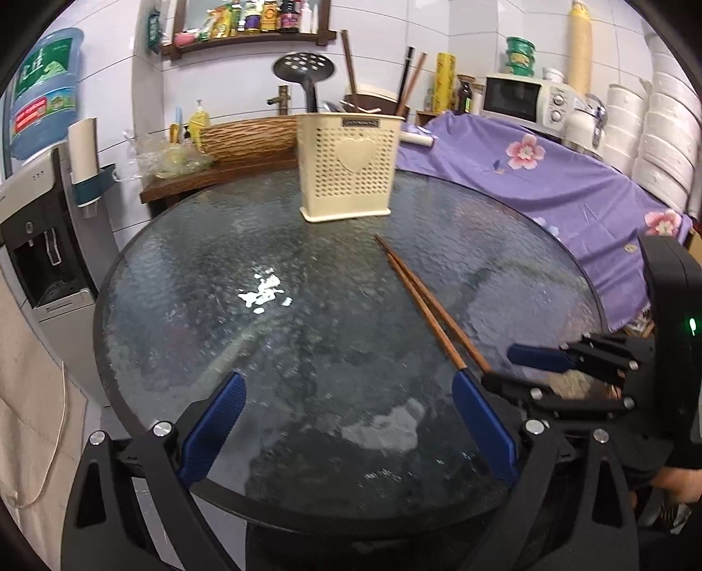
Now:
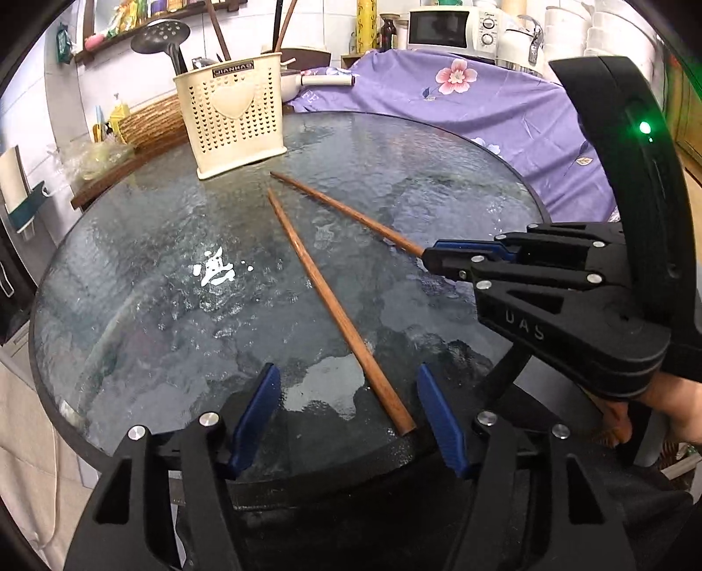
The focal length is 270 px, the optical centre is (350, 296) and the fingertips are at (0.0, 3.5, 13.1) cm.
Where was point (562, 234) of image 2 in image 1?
[608, 349]
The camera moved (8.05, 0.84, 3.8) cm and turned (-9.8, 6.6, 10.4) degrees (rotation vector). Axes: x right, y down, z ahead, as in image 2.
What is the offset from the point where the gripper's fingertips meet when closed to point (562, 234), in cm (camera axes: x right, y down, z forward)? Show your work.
Same point in image 1: (608, 349)
Lens distortion: too large to triangulate
Depth ~ 11.6 cm
Right of the camera ~ 12.2 cm
Down from the camera ~ -3.6 cm
From the fingertips = (right, down, depth) - fingertips = (12.2, -3.6, 11.6) - (0.0, 3.5, 13.1) = (12.2, -7.1, -1.5) cm
Would closing now pinch that exact spot? no
